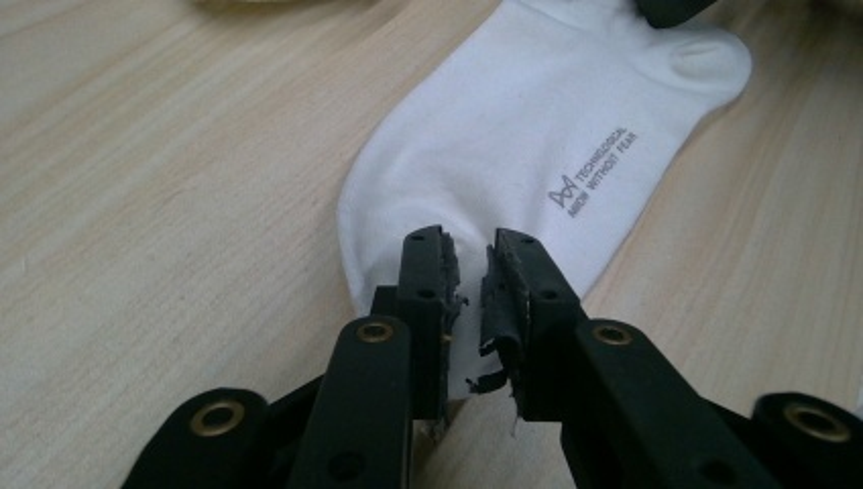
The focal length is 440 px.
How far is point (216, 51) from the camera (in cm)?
13.5
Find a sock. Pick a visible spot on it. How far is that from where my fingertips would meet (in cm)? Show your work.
Where the fingertips would meet: at (469, 274), depth ≈ 11.4 cm
Sock: at (528, 143), depth ≈ 12.5 cm
Forward = object depth - fingertip depth = 12.5 - 11.4 = 1.1 cm
Right of the fingertips ≈ 1.8 cm
Down from the fingertips ≈ -3.6 cm
Total distance = √(forward² + right² + down²) = √(1.1² + 1.8² + (-3.6)²) = 4.2 cm
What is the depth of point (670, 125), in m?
0.154
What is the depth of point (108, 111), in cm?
12.0
